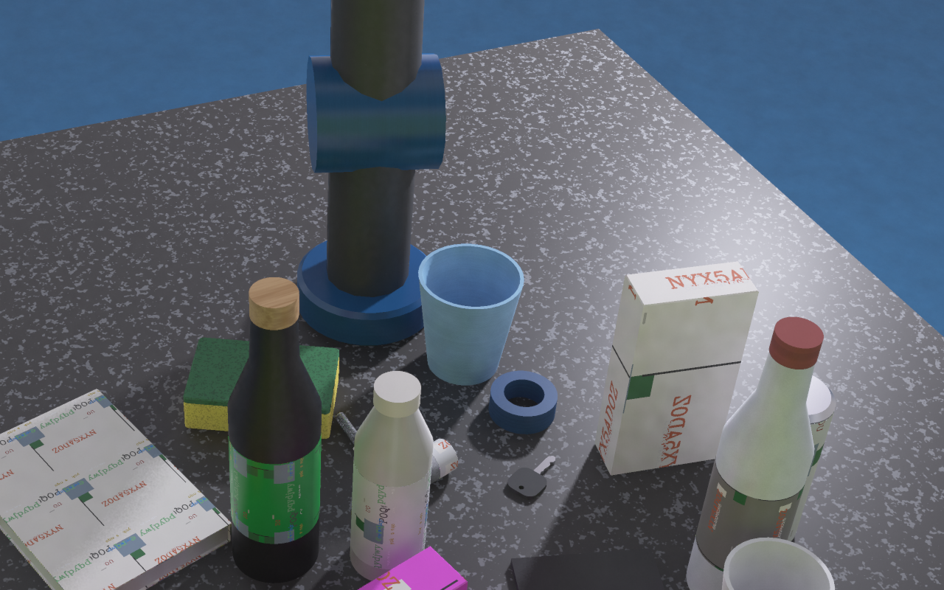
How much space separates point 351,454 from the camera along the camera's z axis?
1111 mm

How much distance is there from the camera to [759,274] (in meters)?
1.329

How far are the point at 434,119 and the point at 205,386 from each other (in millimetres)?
264

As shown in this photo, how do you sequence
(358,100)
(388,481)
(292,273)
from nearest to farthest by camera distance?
(388,481)
(358,100)
(292,273)

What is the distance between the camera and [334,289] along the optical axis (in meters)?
1.209

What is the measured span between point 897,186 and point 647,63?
0.647 m

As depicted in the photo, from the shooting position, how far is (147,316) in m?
1.217

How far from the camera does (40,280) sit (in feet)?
4.077

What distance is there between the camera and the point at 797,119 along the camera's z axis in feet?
10.476

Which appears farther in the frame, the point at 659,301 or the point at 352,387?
the point at 352,387

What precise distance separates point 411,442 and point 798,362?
0.815 ft

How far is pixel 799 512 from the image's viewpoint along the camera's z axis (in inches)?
41.40

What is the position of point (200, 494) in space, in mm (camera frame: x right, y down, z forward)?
(-192, 141, 1044)

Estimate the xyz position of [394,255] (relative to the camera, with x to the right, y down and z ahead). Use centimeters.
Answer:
(-6.3, -3.2, 118.7)

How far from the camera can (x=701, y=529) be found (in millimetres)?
1002

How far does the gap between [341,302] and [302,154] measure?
0.273 meters

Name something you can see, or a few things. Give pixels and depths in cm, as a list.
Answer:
- cup (467, 330): 113.4 cm

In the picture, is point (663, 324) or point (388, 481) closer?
point (388, 481)
